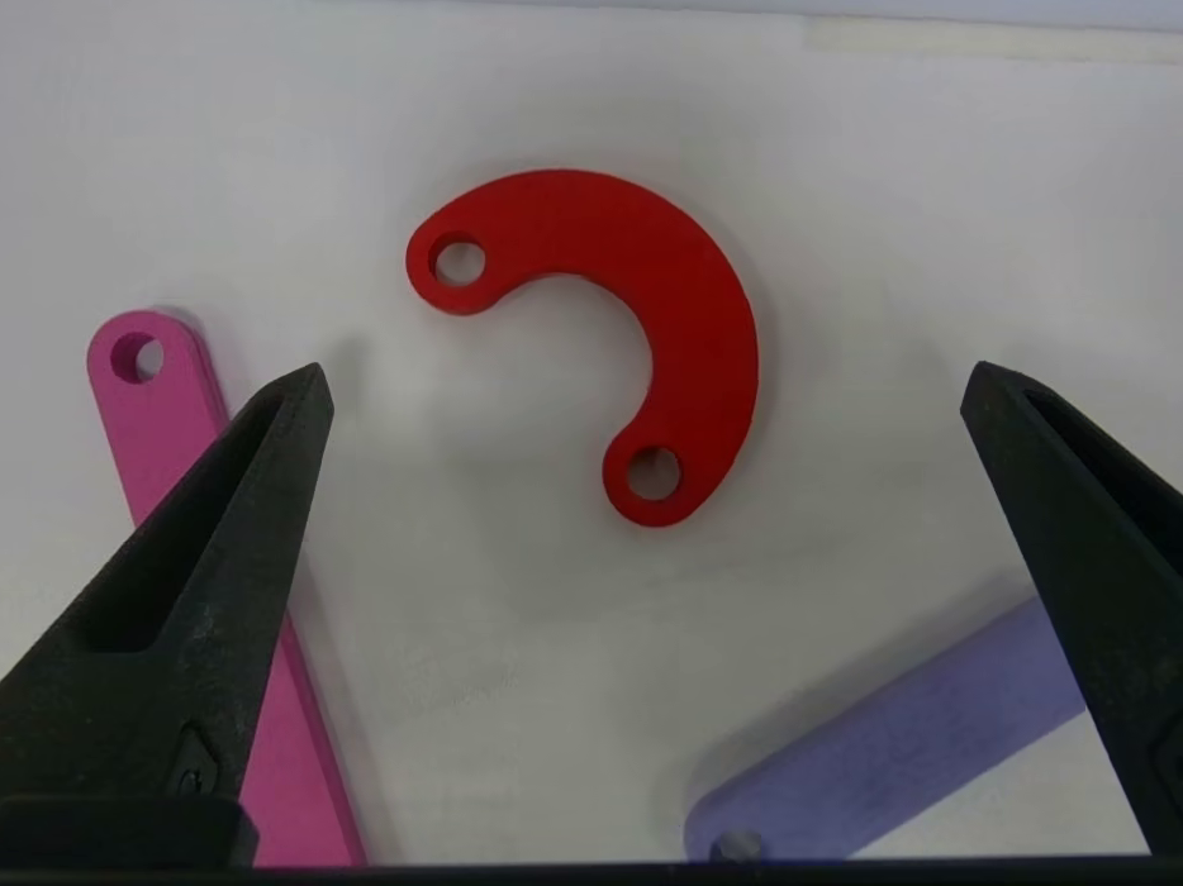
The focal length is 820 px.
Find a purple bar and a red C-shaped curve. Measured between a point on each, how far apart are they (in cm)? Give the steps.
Purple bar: pixel (945, 723), depth ≈ 13.6 cm
Red C-shaped curve: pixel (579, 223), depth ≈ 14.3 cm
Gap in the image plane ≈ 10.5 cm
Depth gap = 14.3 - 13.6 = 0.7 cm
Total distance = √(gap in the image plane² + depth gap²) = √(10.5² + 0.7²) = 10.5 cm
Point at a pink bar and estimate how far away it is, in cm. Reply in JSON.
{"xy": [162, 413], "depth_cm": 14.0}
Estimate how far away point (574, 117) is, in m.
0.16
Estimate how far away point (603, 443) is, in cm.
14.8
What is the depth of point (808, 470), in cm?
14.8
